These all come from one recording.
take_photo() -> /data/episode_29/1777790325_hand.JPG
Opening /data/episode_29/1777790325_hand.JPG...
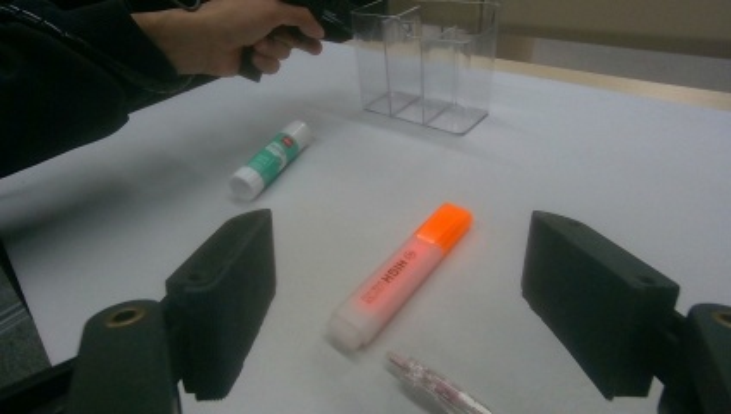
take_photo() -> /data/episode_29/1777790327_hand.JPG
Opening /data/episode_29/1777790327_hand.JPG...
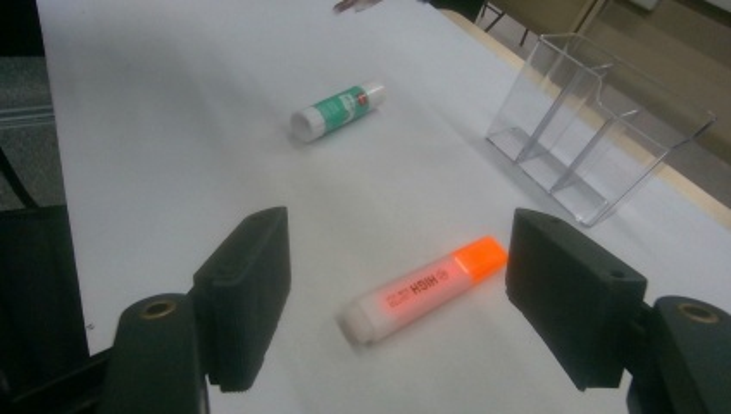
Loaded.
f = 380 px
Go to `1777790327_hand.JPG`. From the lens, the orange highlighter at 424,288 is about 215 mm away.
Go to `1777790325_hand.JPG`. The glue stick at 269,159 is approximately 26 mm in width.
